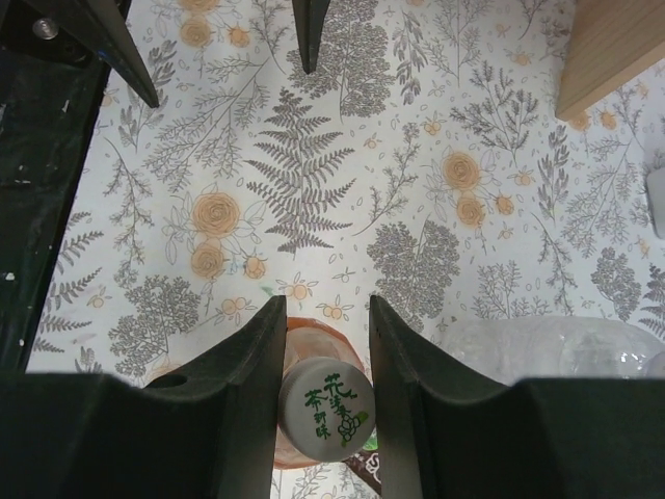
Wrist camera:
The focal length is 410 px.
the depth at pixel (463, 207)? 39.7 centimetres
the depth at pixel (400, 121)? 40.0 centimetres
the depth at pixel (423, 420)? 6.5 centimetres
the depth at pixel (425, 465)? 6.4 centimetres
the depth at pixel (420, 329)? 36.8 centimetres
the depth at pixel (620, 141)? 44.7 centimetres
